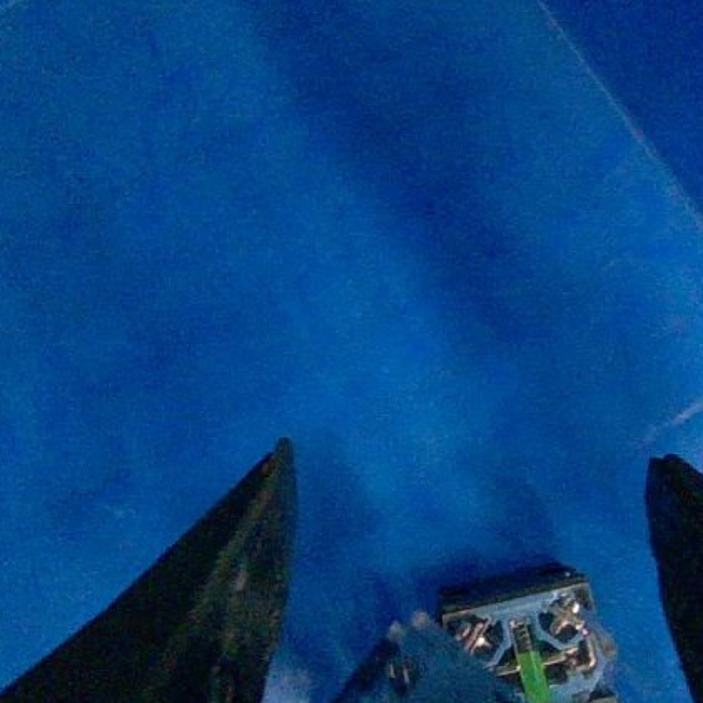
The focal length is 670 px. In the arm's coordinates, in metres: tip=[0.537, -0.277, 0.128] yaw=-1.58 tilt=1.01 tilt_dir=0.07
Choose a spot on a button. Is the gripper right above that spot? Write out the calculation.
Button: pixel (526, 638)
Going straight down, the gripper lands at: (476, 550)
Gap right in the image ≈ 0.010 m
Gap up in the image ≈ -0.020 m
Image right, in the arm's axes = (cos(yaw), sin(yaw)) = (cos(-1.58), sin(-1.58)) = (-0.009, -1.000)
Image up, in the arm's axes = (-sin(yaw), cos(yaw)) = (1.000, -0.009)
Move = gap right * image right + gap up * image up = 0.010 * (-0.009, -1.000) + (-0.020) * (1.000, -0.009) = (-0.020, -0.010) m
Target = tip + move = (0.537, -0.277) + (-0.020, -0.010) = (0.517, -0.287) m
Distance to move = sqrt((-0.020)^2 + (-0.010)^2) = 0.022 m
Lined up (within 0.02 m)? 0.022 >= 0.02, so no
